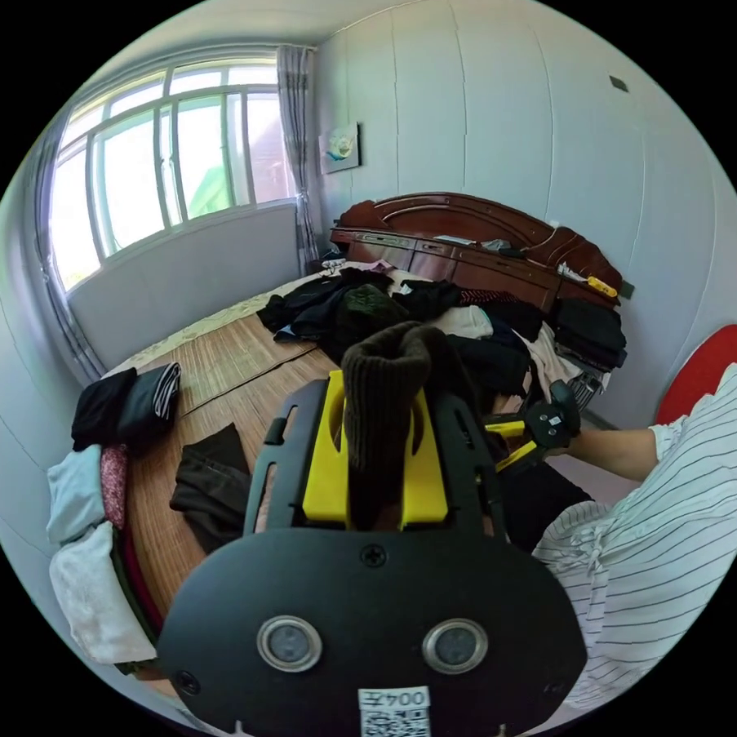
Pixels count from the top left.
<question>I'd like the distance from the camera to pixel 458,281. Answer in feet.</question>
<answer>4.8 ft</answer>
<question>What distance separates pixel 306,209 from the camera? Answer in feet.</question>
<answer>7.7 ft</answer>
<question>Depth-wise, pixel 546,289 or pixel 381,224: which comes first?</question>
<answer>pixel 546,289</answer>
